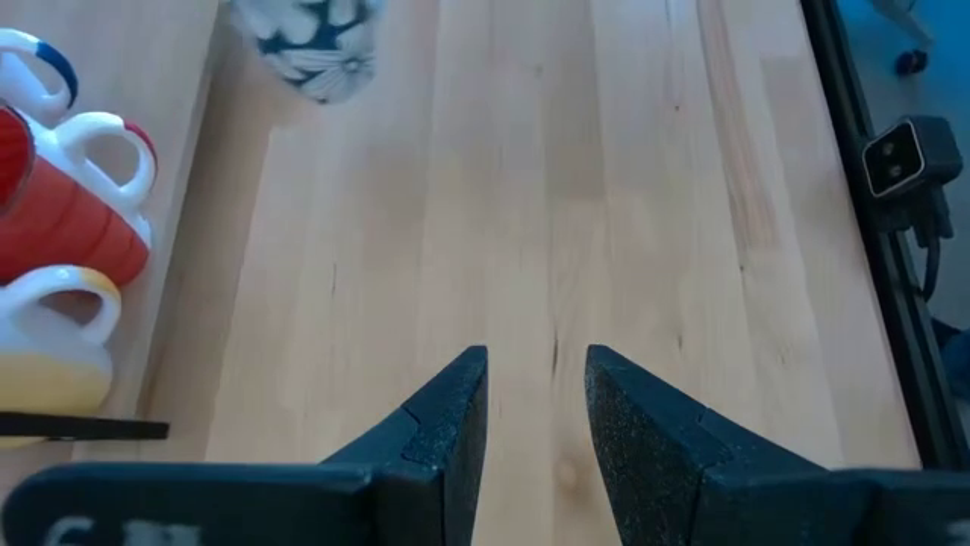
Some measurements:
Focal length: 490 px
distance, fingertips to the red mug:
281 millimeters
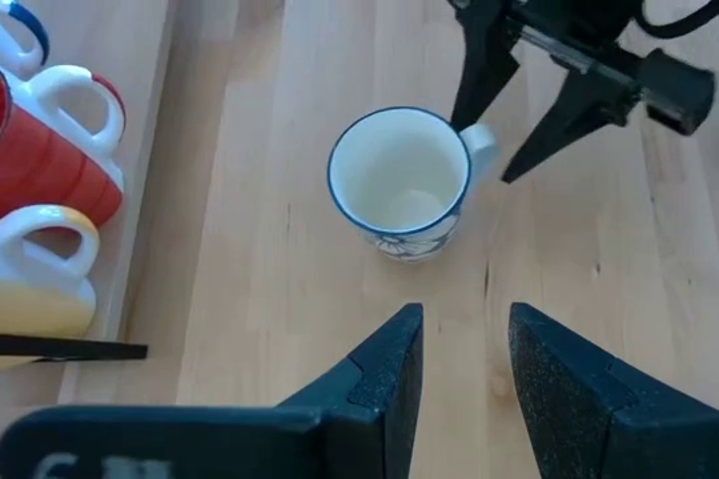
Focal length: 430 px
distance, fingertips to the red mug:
282 millimeters
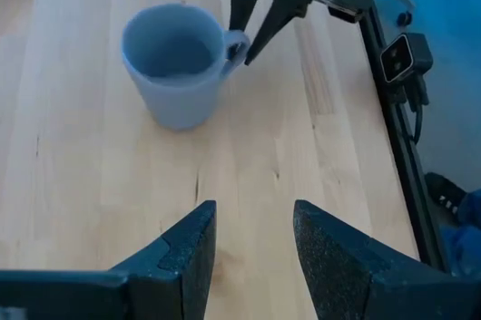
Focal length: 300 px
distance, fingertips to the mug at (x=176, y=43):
235 millimeters
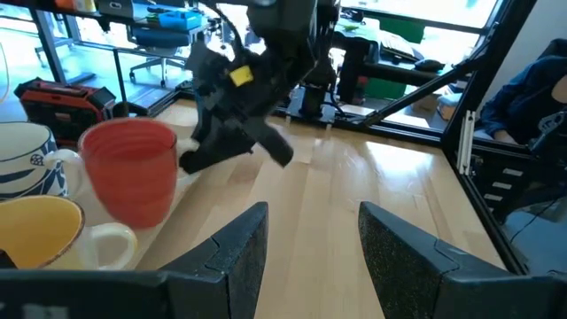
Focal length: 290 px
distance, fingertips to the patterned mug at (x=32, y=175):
322 millimeters
